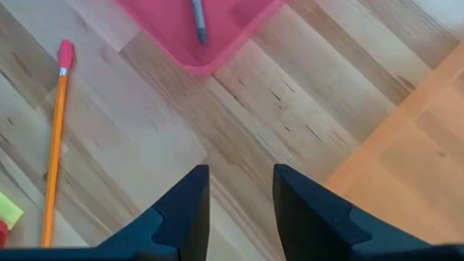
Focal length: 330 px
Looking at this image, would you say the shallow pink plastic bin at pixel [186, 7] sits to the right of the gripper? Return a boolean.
false
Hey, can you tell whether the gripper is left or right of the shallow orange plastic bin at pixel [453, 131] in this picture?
left
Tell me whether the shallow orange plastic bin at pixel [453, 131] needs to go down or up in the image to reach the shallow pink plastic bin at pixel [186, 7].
up
